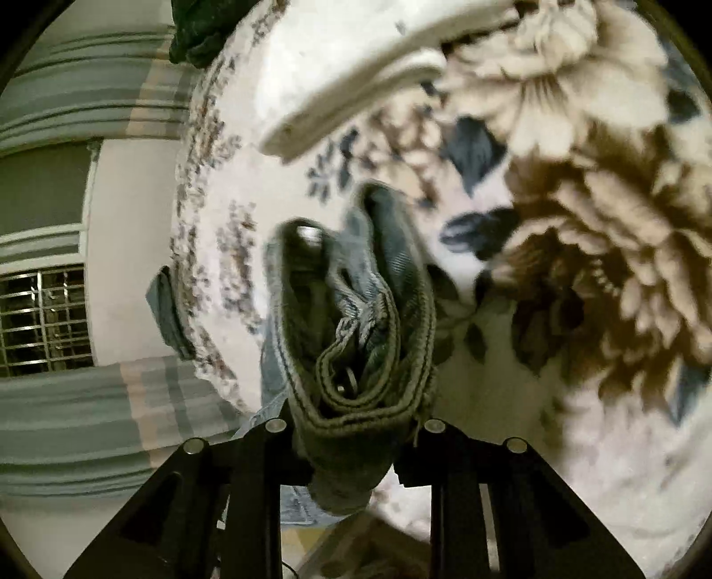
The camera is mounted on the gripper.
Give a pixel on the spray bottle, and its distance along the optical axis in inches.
I don't see the spray bottle anywhere in the frame.

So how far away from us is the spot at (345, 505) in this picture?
It's roughly 3.5in from the lens.

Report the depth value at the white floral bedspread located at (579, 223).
Roughly 3.8in.

